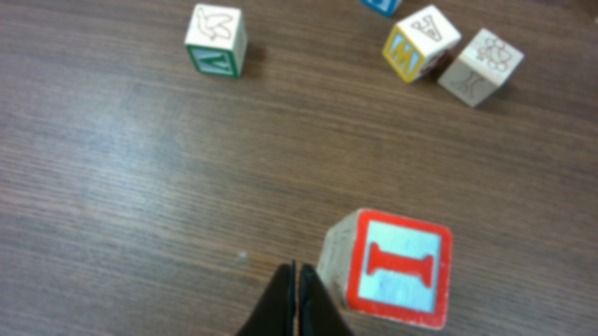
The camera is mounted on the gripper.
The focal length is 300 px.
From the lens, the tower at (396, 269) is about 8.9 cm away.
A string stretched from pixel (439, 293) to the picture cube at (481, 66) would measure 15.2 cm.
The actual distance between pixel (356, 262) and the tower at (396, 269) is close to 1.2 cm.
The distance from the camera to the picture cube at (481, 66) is 18.1 cm.
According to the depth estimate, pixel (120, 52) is 21.2 cm from the camera.
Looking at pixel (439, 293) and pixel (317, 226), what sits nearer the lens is pixel (439, 293).
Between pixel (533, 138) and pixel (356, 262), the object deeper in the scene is pixel (533, 138).
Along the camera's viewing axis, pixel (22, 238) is 17.5 cm out.
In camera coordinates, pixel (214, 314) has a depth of 16.7 cm.
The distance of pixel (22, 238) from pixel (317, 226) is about 17.2 cm.
